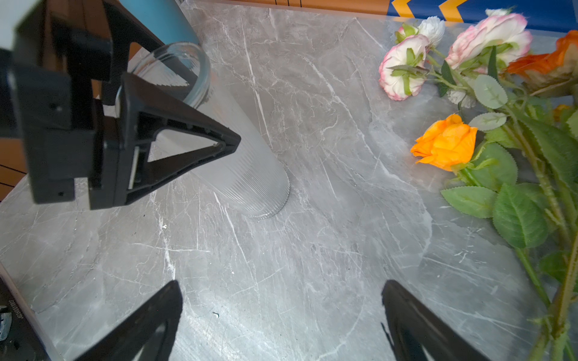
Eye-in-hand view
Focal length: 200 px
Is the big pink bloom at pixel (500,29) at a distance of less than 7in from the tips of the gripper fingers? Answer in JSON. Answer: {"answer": false}
